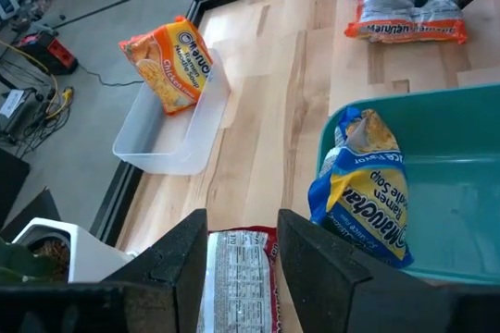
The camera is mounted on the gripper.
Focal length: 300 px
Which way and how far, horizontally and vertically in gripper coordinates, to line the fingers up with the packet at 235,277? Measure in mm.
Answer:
8 mm right and 138 mm down
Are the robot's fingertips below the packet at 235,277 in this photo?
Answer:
no
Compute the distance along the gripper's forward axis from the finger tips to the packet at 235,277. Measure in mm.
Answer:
~137 mm
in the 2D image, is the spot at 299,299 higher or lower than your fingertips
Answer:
lower
